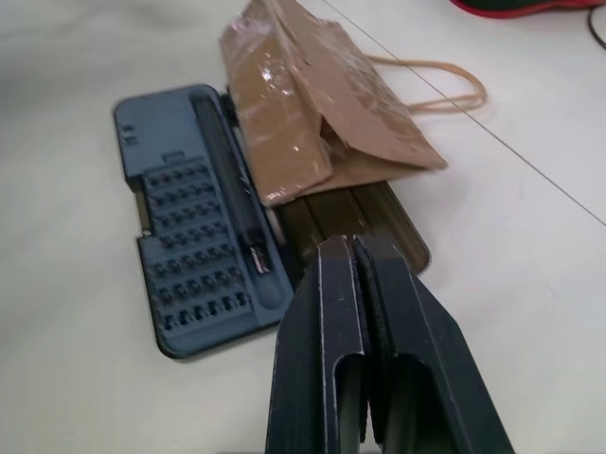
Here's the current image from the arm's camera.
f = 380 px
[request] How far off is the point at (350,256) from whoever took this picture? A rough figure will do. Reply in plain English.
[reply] The depth of the point at (350,256) is 8 cm.
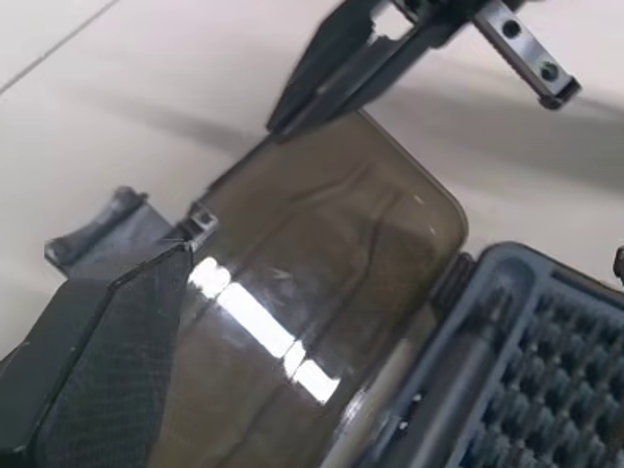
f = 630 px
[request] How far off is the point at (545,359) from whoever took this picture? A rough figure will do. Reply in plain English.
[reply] The depth of the point at (545,359) is 21 cm.
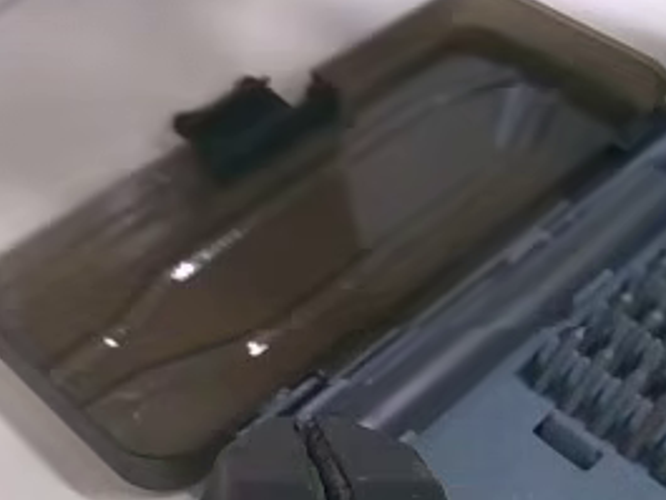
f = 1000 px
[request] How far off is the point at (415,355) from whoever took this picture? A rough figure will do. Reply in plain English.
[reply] The depth of the point at (415,355) is 24 cm.
